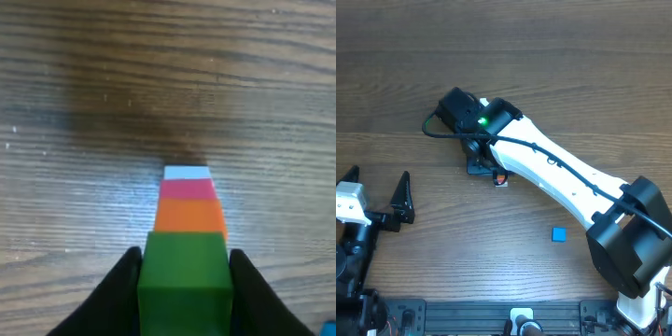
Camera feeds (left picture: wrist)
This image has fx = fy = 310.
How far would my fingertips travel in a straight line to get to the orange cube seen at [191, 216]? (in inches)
The gap is 1 in.
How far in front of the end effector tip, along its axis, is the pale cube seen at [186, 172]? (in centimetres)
7 cm.
